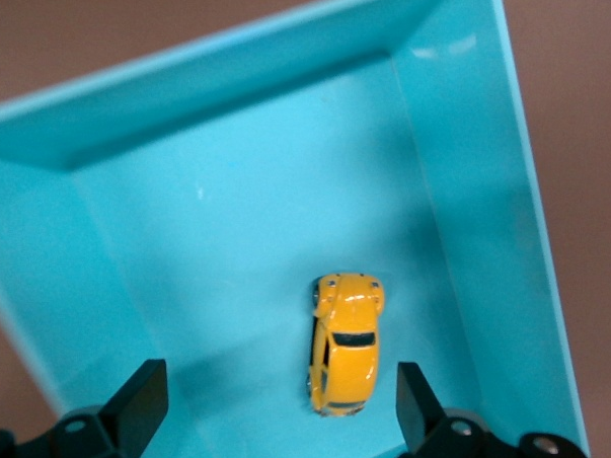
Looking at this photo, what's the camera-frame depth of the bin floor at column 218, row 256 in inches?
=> 10.6 in
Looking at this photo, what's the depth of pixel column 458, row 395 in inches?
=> 12.9 in
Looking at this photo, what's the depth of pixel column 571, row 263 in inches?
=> 12.6 in
